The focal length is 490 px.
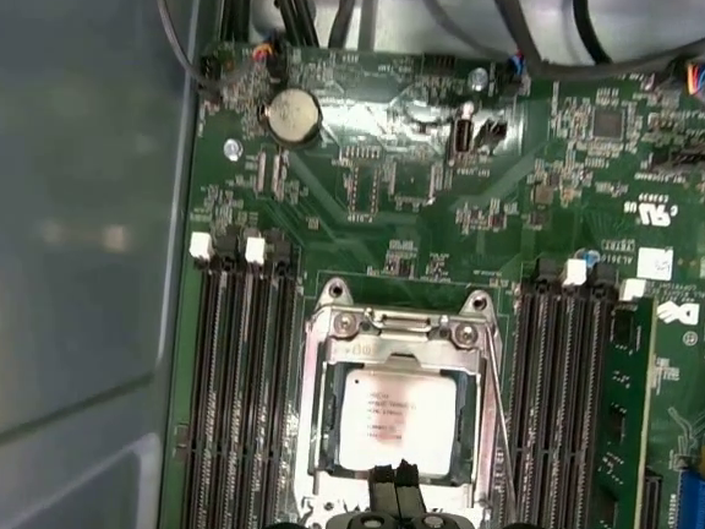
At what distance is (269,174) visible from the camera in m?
0.194

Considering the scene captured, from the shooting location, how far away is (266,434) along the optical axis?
0.616ft

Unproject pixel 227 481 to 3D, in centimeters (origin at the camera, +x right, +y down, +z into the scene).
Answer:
(-4.9, 8.6, 18.8)

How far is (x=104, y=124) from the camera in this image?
0.458 ft

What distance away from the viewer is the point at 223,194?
195mm

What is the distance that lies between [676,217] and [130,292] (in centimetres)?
20.3

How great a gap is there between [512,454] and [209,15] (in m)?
0.213

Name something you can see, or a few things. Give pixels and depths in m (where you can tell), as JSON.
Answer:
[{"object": "cpu cover", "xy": [321, 402], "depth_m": 0.187}, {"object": "thin wire locking lever", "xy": [499, 409]}]

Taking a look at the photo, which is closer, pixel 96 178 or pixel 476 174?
pixel 96 178

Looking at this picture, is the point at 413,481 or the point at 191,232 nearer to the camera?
the point at 413,481

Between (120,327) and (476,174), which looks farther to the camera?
(476,174)

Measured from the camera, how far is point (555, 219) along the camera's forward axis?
18.8cm

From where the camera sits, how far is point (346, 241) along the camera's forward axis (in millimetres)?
191

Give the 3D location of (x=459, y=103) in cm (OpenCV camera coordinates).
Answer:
(4.2, -6.3, 19.1)

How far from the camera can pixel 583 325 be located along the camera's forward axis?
181 mm

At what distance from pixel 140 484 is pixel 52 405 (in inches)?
3.01

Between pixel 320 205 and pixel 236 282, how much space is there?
0.044 meters

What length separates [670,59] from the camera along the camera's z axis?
0.180 metres
